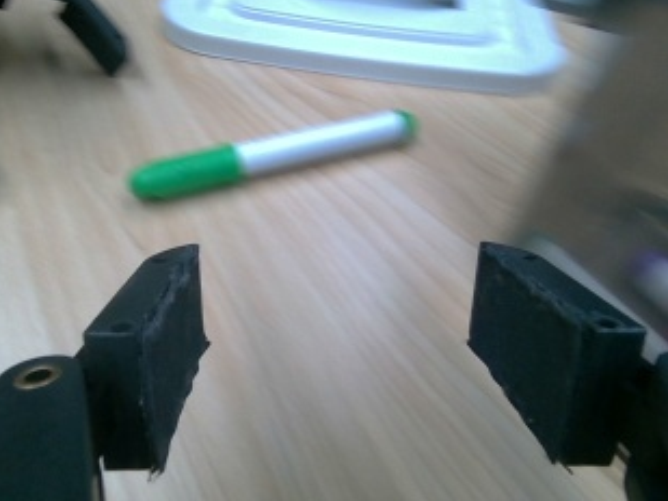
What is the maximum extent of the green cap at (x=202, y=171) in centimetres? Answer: ~4.6 centimeters
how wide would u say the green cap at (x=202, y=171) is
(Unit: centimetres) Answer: ~1.6 centimeters
